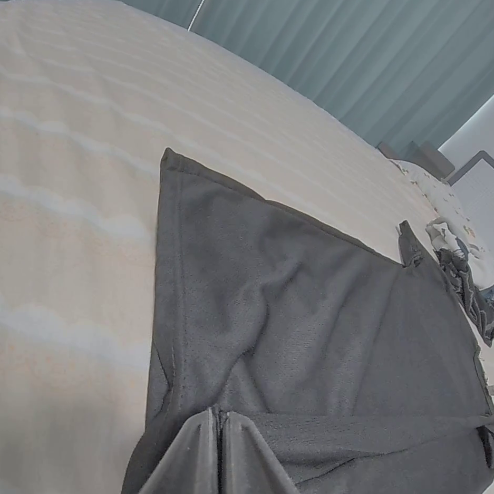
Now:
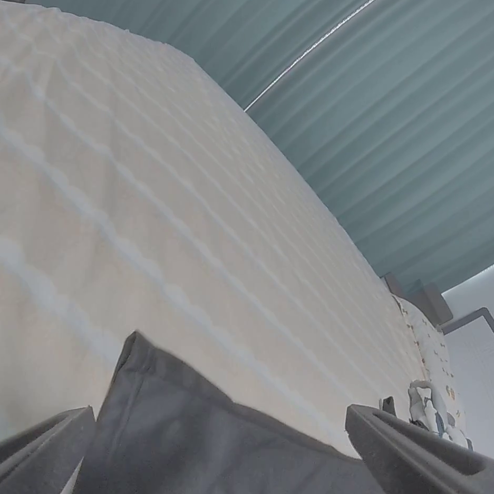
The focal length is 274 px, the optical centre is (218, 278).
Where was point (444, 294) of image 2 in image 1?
[440, 149]
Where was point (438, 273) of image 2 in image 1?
[429, 129]
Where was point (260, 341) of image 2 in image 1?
[266, 168]
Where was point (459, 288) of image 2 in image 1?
[453, 139]
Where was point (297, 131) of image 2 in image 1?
[246, 31]
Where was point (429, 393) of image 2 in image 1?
[446, 225]
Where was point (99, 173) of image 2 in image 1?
[93, 81]
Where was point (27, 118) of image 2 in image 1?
[22, 63]
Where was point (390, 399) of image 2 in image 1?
[405, 223]
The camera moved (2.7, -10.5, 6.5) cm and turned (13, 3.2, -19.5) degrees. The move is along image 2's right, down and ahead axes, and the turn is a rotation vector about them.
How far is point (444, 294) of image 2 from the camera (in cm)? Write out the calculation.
Match in image 1: (440, 149)
Lens distortion: too large to triangulate
Estimated depth ~ 155.8 cm
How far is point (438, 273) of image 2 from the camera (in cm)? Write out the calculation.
Match in image 1: (429, 129)
Lens distortion: too large to triangulate
Estimated depth ~ 155.7 cm
